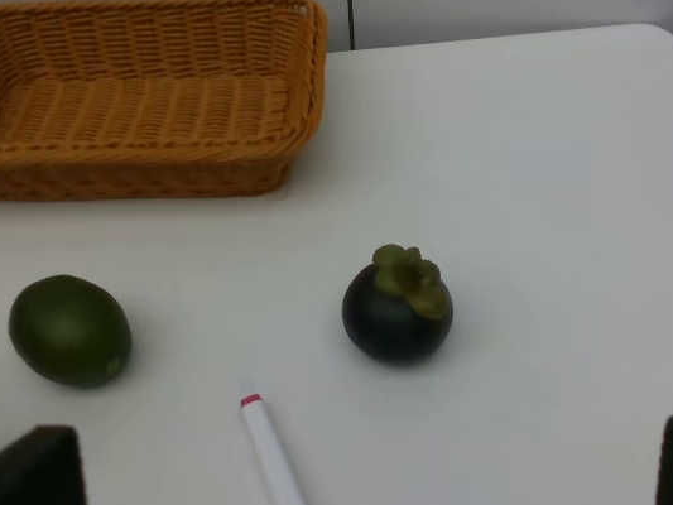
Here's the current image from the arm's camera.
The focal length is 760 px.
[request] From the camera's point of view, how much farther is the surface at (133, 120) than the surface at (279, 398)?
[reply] Close to 18.0 cm.
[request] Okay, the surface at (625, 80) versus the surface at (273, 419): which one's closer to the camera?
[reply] the surface at (273, 419)
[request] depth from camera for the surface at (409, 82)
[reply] Roughly 61.8 cm.
